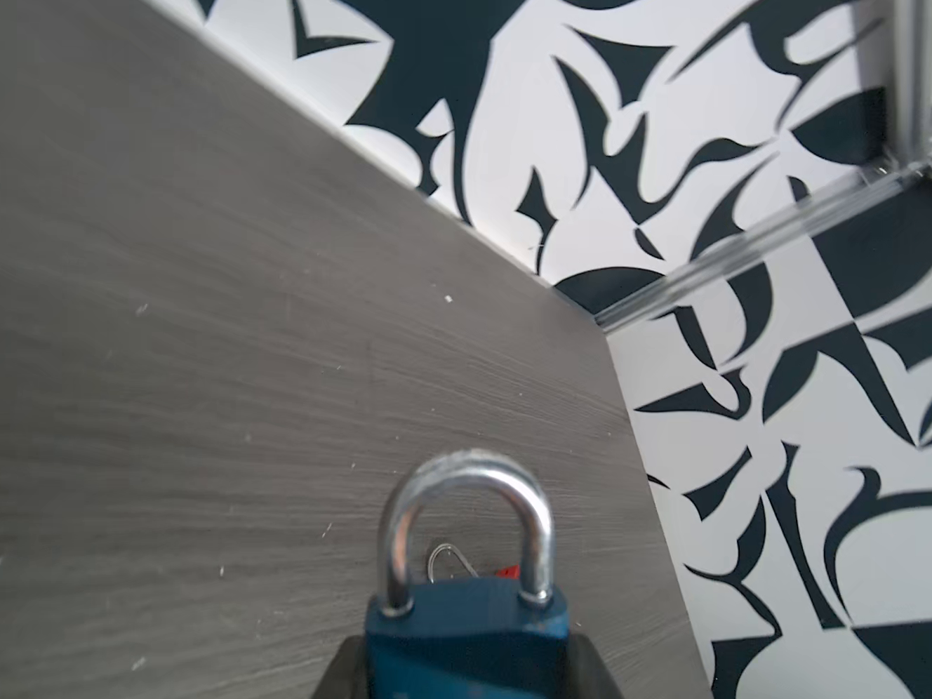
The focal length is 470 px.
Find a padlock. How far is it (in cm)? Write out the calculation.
Position in the image: (464, 642)
Edges: (365, 621), (568, 621)
Size in the image = 568 - 365 = 203 px
True size ≈ 3.7 cm
Distance from the camera = focal length · true size / size in the image = 470 · 3.7 / 203 = 8.6 cm
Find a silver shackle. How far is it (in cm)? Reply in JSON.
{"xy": [539, 566], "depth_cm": 8.5}
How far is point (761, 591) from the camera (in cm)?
61.6
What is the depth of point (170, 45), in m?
0.306
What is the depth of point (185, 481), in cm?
21.8
